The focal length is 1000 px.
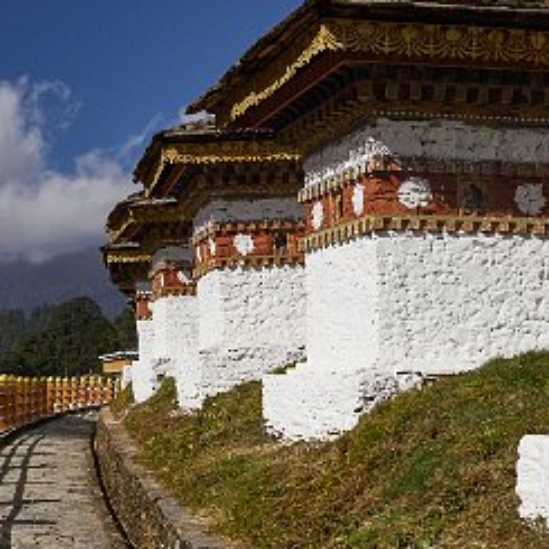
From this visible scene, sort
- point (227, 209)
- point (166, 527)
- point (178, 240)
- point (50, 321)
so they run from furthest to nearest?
point (50, 321) > point (178, 240) > point (227, 209) > point (166, 527)

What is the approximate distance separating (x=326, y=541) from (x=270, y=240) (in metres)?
8.12

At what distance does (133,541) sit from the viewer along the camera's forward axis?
9517 millimetres

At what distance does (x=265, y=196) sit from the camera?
1359 centimetres

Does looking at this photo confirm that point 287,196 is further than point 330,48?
Yes

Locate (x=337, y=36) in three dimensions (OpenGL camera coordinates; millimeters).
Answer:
(423, 1686, -7637)

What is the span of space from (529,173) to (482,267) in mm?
903

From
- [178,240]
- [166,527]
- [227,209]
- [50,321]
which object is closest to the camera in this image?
[166,527]

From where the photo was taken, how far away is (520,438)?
18.5 feet

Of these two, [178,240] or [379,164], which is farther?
[178,240]

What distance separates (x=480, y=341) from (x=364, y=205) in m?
1.48

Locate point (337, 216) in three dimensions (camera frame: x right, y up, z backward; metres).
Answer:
(0.53, 0.49, -9.03)

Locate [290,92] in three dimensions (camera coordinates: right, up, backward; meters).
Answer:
(0.10, 1.50, -8.75)

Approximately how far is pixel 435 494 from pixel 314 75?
385 centimetres

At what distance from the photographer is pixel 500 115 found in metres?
8.66

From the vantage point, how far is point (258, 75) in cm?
893

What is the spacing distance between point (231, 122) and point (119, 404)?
54.6 feet

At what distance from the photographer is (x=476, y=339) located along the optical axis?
27.9 ft

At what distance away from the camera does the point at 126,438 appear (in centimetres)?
1436

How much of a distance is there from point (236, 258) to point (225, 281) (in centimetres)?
33

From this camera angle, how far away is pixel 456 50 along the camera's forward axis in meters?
8.09

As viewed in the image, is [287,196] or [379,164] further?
[287,196]

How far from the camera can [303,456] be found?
806 centimetres
